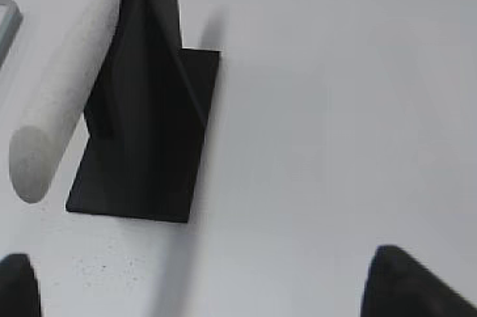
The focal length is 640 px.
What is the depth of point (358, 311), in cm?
35.3
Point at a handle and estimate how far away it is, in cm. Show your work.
Pixel: (41, 139)
Opposite edges: (43, 76), (89, 97)
Span in the image = √((89 - 43)² + (97 - 76)²) = 51 px
Actual span ≈ 2.1 cm
Distance from the camera = focal length · actual span / span in the image = 640 · 2.1 / 51 = 26.4 cm
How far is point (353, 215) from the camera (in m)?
0.392
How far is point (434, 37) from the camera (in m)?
0.489
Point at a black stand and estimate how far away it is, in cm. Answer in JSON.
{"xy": [148, 106], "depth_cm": 38.6}
